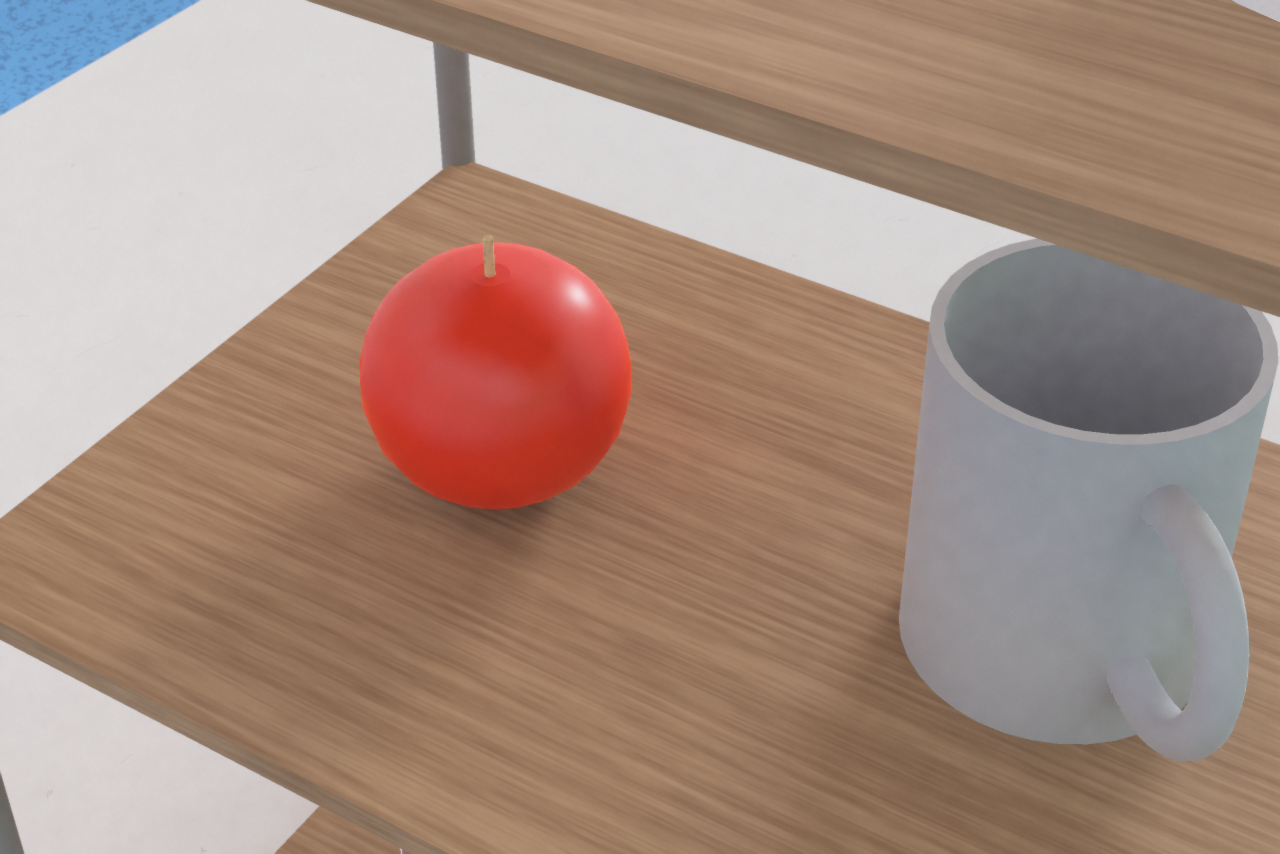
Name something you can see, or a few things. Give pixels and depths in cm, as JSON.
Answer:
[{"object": "mug", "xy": [1079, 516], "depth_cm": 42.3}]

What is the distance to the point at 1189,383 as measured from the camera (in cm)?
46.9

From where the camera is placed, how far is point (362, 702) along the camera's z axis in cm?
47.5

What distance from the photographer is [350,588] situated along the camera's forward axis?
0.503 metres

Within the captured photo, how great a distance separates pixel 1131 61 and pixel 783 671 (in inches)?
8.56

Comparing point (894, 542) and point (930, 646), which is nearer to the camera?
point (930, 646)

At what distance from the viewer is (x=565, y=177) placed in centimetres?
101.5

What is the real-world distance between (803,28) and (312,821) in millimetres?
463

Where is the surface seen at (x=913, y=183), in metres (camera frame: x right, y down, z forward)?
(0.036, -0.032, 0.280)

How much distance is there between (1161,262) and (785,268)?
0.693 meters

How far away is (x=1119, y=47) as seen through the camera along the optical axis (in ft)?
0.977

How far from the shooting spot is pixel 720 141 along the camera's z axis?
103.9 cm

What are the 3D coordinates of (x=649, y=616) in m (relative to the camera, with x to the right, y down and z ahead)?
(0.002, 0.044, 0.495)

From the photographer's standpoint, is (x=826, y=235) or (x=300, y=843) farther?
(x=826, y=235)

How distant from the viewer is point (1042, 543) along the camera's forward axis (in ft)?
1.411

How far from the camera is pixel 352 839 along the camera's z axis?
0.699 metres

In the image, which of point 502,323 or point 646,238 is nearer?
point 502,323

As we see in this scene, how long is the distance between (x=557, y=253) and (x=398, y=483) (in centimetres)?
10.6
